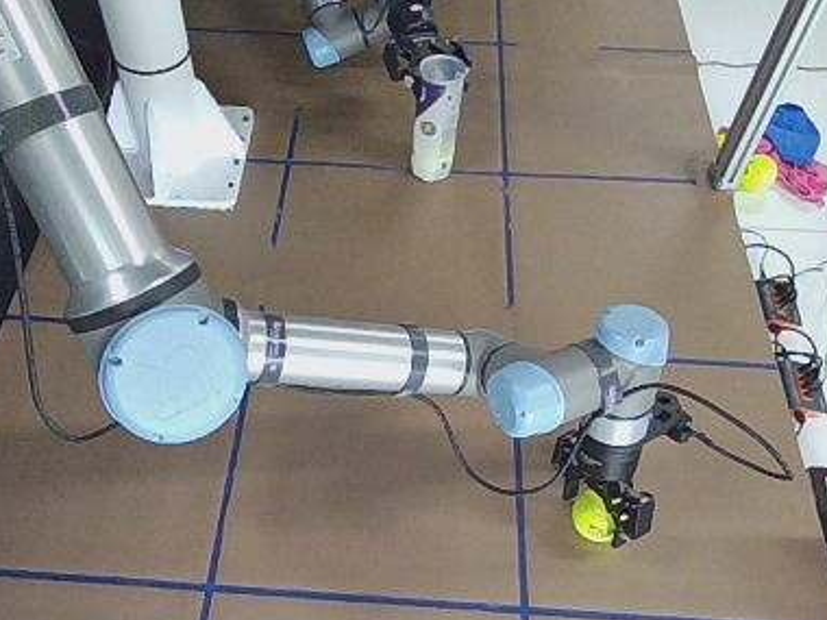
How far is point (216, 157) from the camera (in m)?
1.434
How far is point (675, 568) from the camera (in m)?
1.038
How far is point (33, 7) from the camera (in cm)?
57.4
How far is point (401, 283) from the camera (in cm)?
131.3
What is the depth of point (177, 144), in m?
1.371
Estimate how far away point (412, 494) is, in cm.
109.7
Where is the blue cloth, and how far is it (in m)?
(791, 129), 1.679 m
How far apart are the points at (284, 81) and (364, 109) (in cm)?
18.8
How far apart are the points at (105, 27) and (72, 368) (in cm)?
53.2
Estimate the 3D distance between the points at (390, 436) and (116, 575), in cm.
41.1
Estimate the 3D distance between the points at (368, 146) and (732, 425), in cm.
79.9
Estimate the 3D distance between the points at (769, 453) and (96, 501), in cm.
93.5
